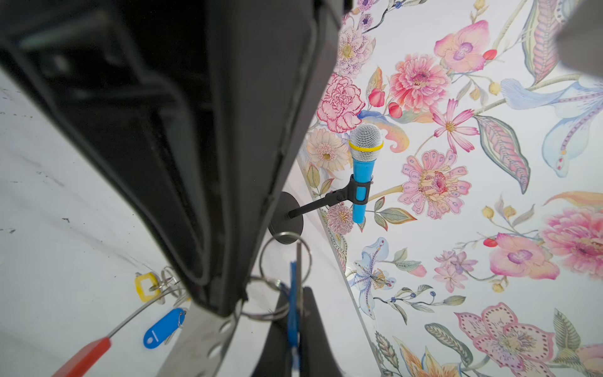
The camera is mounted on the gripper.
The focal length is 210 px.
- the yellow tag at 147,286 lateral displacement relative to the gripper: Left: 185 millimetres
- tool-frame planar gripper move to the blue tag at 163,327: Left: 162 millimetres; down: 192 millimetres
